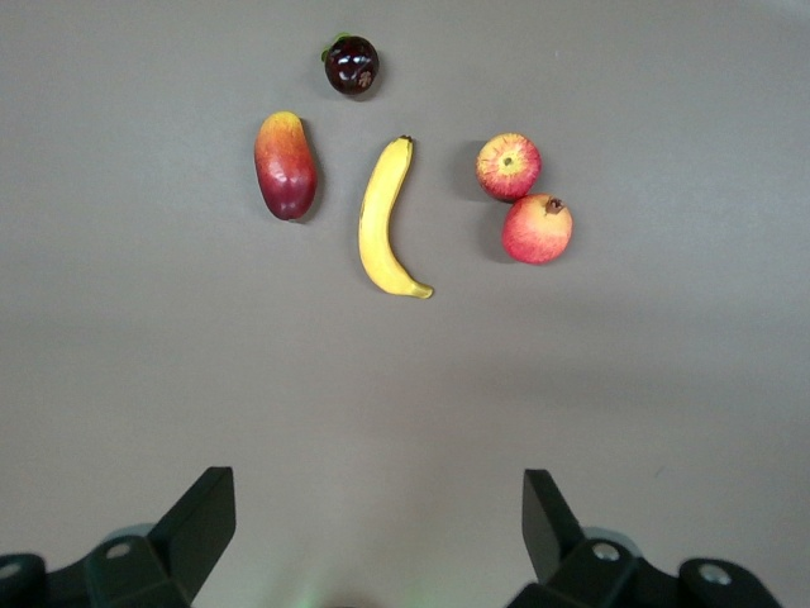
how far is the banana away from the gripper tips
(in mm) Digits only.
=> 435
